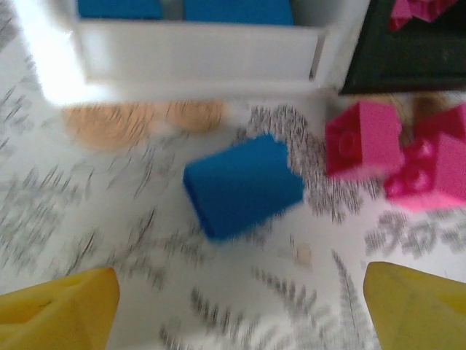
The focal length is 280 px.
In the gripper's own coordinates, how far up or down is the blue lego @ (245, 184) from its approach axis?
Up 2.1 centimetres
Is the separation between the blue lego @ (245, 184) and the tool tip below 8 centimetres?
Yes
